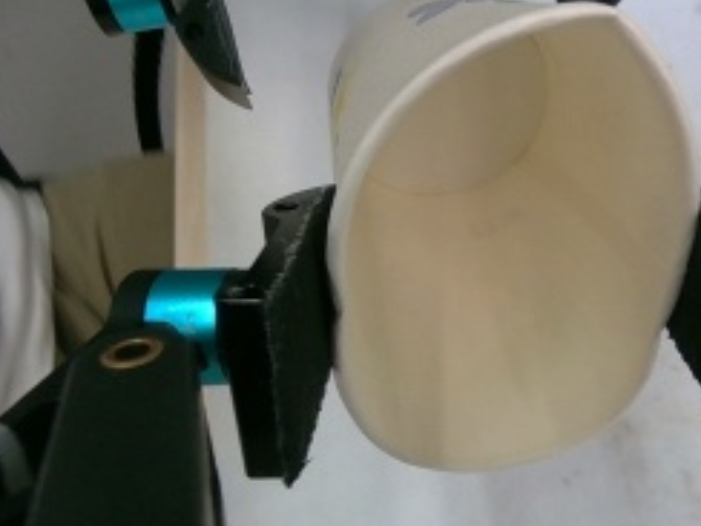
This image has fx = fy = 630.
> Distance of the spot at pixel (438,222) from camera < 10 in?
Yes
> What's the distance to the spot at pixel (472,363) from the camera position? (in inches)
4.8 in
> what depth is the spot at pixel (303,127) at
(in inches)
11.4 in
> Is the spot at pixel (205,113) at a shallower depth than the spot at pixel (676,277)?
No
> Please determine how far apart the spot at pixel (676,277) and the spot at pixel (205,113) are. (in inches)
9.7 in
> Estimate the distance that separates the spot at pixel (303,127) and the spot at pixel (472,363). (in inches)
7.6 in
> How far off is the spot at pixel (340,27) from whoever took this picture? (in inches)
12.4 in
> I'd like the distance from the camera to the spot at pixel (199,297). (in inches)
3.3 in
